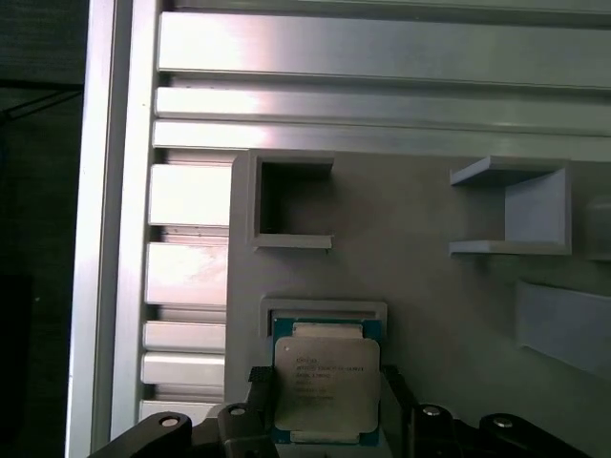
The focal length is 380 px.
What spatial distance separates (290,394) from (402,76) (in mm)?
161

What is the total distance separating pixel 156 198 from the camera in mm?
192

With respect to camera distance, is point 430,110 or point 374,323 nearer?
point 374,323

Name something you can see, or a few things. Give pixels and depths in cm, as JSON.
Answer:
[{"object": "cpu", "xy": [326, 383], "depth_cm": 15.0}]

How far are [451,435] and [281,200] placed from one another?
121 millimetres

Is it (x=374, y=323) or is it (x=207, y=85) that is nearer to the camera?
(x=374, y=323)

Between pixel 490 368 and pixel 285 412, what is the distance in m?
0.103

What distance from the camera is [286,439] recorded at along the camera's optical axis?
0.154 metres

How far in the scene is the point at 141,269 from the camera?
0.191m

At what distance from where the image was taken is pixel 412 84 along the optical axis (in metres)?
0.195

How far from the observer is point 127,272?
0.191m

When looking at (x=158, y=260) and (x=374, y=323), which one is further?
(x=158, y=260)

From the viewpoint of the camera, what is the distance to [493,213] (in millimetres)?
185

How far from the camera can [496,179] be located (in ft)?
0.547

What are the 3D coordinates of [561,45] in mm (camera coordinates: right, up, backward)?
(134, 97, -194)

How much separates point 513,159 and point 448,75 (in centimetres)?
7.0

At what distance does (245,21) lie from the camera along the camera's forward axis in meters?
0.195

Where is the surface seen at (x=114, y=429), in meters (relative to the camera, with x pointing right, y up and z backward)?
(-0.095, -0.099, -0.189)
